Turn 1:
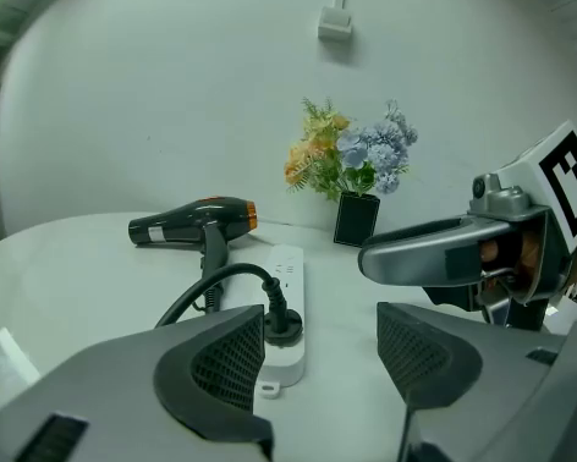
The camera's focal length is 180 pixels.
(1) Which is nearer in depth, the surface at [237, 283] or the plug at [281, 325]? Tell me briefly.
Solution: The plug at [281, 325] is closer to the camera.
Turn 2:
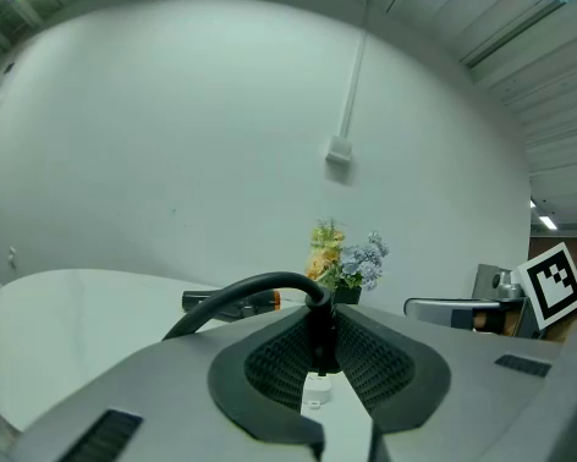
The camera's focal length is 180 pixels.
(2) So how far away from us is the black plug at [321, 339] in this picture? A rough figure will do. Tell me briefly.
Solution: The camera is 4in from the black plug at [321, 339].
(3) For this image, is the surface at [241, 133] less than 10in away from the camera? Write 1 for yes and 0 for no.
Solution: 0
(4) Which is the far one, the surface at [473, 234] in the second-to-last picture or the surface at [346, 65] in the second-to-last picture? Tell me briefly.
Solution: The surface at [346, 65] in the second-to-last picture is the farther one.
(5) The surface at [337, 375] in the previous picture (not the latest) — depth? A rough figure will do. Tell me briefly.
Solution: Approximately 6in.
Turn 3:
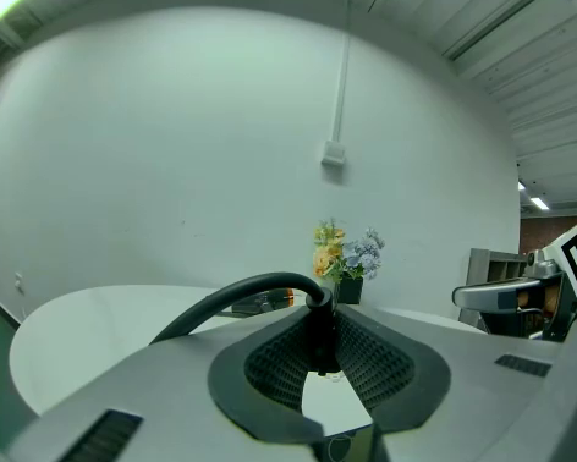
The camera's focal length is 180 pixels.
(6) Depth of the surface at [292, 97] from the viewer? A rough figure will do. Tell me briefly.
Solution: Close to 28in.
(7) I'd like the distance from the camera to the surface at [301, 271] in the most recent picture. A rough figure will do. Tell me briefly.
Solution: It's roughly 29in from the lens.
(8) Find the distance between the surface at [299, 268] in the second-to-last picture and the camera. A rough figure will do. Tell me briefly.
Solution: Estimated at 27in.
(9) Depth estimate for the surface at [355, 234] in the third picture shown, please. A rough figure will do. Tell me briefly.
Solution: Around 30in.
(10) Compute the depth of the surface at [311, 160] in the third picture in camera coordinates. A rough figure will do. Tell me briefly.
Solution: Its depth is about 29in.
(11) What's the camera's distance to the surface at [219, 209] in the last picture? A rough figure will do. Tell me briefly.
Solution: Looks like 28in.
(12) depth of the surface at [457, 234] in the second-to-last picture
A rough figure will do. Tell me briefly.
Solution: The depth is 29in.
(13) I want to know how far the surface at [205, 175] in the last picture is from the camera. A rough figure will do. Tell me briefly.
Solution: I'd say 27in.
